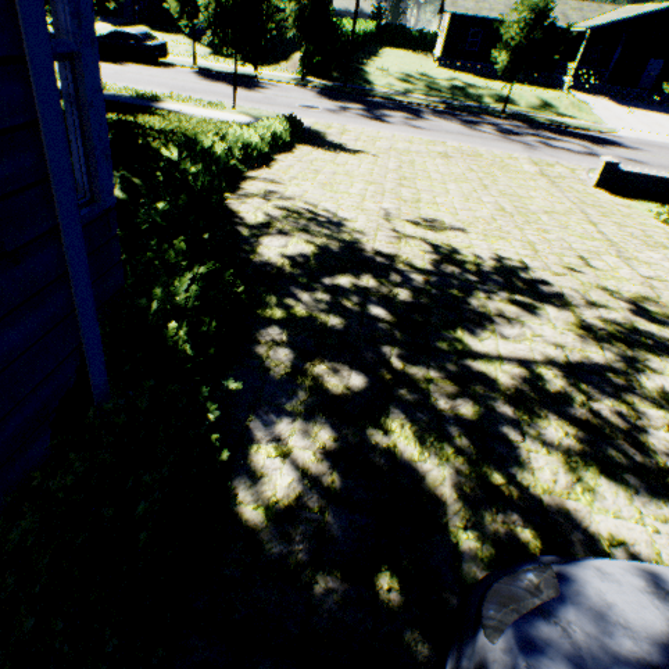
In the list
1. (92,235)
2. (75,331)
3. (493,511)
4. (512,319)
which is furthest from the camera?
(512,319)

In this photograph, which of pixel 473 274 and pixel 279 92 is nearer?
pixel 473 274

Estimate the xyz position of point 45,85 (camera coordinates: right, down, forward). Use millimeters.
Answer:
(-1169, -1006, 1637)

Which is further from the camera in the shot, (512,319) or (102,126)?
(512,319)

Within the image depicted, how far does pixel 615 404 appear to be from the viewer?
4.65m

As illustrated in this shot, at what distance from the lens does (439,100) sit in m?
26.9

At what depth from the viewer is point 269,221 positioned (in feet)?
22.6

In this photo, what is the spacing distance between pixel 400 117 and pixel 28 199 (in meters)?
22.3

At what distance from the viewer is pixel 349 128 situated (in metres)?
17.5

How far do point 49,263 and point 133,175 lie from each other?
19.5 feet

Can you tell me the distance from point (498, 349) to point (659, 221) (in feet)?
33.2

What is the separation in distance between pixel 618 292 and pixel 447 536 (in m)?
5.20

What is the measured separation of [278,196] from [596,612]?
7.46 meters

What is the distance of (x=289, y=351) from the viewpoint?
4.47 metres

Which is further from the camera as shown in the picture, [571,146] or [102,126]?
[571,146]

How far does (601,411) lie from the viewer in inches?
178

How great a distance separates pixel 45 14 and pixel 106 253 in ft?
6.44

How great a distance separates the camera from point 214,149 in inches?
325

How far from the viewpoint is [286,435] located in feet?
12.0

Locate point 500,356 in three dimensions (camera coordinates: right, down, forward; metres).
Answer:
(1.78, 0.21, 4.99)

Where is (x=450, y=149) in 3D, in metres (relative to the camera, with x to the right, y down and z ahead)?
(4.37, -7.08, 16.67)

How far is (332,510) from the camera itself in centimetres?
322

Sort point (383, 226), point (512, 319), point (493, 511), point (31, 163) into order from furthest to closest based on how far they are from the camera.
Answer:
1. point (383, 226)
2. point (512, 319)
3. point (493, 511)
4. point (31, 163)
